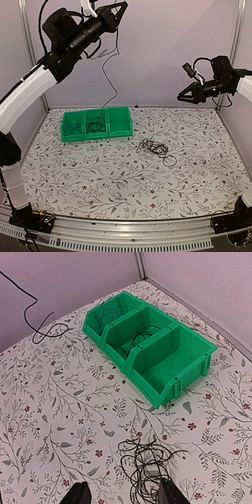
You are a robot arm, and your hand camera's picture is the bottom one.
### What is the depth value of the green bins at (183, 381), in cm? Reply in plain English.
It's roughly 42.8 centimetres from the lens.

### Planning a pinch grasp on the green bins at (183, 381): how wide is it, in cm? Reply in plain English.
18.3 centimetres, roughly.

